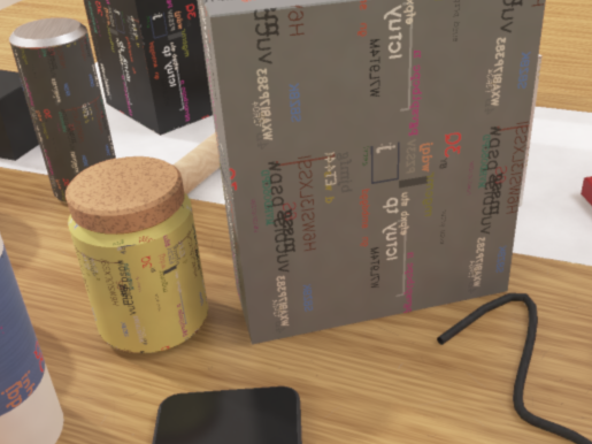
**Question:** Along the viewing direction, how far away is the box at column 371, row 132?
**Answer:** roughly 15.3 inches

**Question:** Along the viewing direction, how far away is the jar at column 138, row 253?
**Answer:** roughly 15.9 inches

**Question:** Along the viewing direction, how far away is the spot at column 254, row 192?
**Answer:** roughly 15.5 inches

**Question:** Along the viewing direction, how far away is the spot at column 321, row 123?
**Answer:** roughly 15.0 inches

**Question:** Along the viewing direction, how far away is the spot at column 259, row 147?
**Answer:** roughly 14.9 inches

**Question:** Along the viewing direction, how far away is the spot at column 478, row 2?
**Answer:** roughly 14.3 inches

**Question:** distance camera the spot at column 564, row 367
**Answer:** roughly 16.4 inches

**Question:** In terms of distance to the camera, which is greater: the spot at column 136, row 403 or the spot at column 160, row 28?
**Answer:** the spot at column 160, row 28

